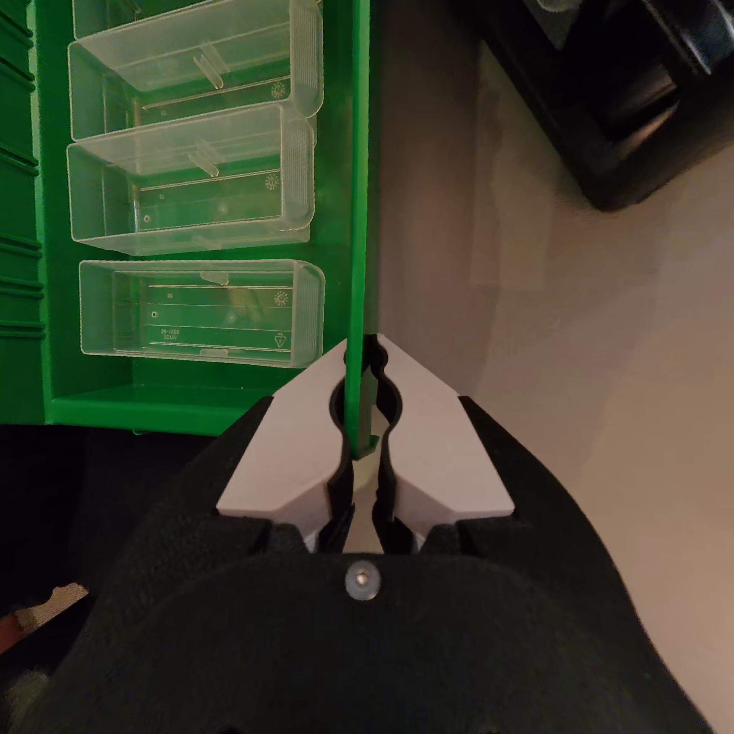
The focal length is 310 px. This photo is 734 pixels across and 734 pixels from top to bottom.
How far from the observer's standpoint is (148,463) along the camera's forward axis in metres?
0.242

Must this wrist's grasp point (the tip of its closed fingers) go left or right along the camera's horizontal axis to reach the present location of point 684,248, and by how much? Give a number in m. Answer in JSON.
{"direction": "right", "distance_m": 0.160}

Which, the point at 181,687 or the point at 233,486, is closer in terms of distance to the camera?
the point at 181,687

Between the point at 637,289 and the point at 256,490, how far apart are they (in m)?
0.202

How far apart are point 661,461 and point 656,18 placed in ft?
0.602

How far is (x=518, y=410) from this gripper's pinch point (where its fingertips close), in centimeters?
9.8

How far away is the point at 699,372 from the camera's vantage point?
0.157 meters

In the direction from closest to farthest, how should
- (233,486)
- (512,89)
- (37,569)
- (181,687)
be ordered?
(181,687), (233,486), (512,89), (37,569)

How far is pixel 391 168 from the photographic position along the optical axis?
185 mm

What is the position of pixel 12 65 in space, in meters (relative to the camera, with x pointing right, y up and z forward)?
(-0.186, 0.158, 0.161)

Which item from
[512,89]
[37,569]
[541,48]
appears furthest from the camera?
[37,569]

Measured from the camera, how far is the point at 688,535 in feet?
0.529

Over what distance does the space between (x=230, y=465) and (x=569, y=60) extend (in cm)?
22.2

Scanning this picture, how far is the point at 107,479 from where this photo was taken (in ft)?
0.819

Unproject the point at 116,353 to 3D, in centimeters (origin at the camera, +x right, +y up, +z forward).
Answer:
(-15.5, 0.9, 19.0)

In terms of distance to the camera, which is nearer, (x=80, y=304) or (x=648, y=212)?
(x=648, y=212)

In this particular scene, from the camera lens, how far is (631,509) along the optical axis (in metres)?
0.166

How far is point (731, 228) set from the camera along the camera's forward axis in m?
0.151

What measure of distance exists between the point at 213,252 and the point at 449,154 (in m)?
0.157

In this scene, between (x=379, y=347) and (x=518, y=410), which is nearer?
(x=379, y=347)

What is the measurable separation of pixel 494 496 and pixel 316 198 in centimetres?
18.4

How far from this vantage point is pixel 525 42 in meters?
0.150

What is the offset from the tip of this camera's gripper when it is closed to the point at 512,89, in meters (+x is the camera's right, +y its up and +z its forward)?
(0.080, 0.138, 0.017)

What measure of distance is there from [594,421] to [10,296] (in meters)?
0.323

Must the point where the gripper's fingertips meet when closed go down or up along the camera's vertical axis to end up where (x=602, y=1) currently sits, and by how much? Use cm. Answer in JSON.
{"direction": "up", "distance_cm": 12.9}

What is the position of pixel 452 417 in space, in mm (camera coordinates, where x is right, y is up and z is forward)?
(24, -14, 87)

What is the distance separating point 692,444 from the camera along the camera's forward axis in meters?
0.159
